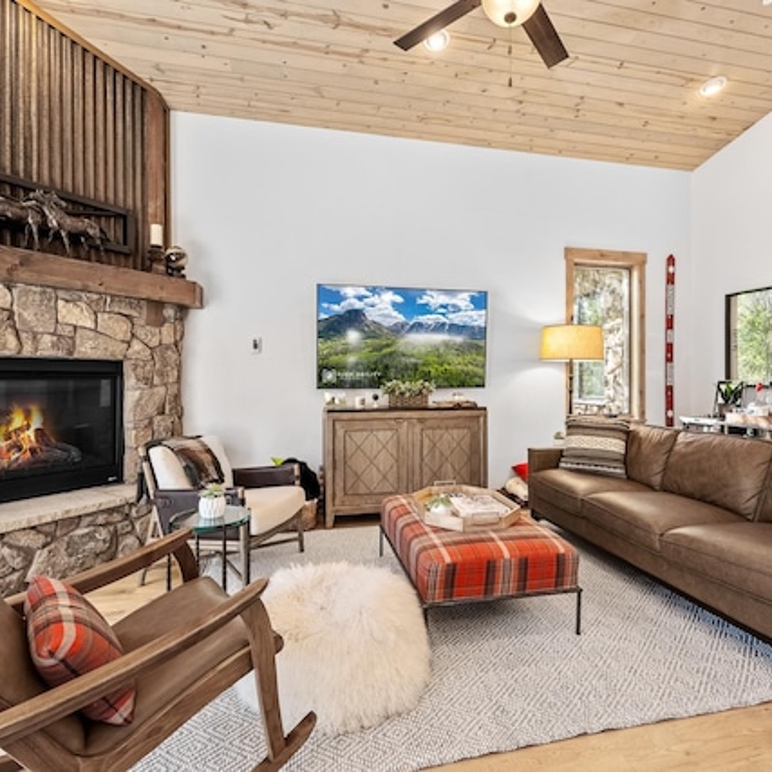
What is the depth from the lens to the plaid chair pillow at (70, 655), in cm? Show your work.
Edges: (38, 576), (113, 725)
Physical size across the line of sight ≈ 39.6 cm
Apparent size = sqrt((113 - 38)^2 + (725 - 576)^2) = 167 px
Focal length ≈ 520 px
Distance = focal length * physical size / apparent size = 520 * 39.6 / 167 = 123.3 cm
